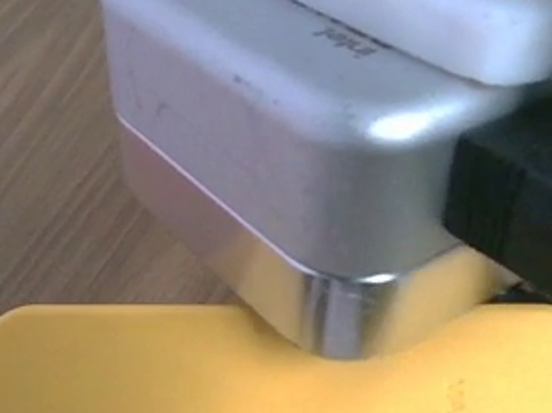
Q: I need to know which of the spot at column 412, row 267 and the spot at column 66, row 93 is farther from the camera.
A: spot at column 66, row 93
Q: Let me know whether the spot at column 38, row 216 is farther from the camera than 90 mm. (Y/N)
A: Y.
Q: Going by depth from the camera, is the spot at column 374, row 168 the nearer one relative to the spot at column 137, row 174? (Y/N)
A: Y.
Q: Work out how far the spot at column 402, row 396 is from the camera's viewpoint. Give it in mm.
A: 69
Q: What's the distance from my viewpoint to the spot at column 274, row 323 (mm)?
A: 69
Q: The spot at column 374, row 168 from the spot at column 137, row 174, distance (mm)?
A: 34
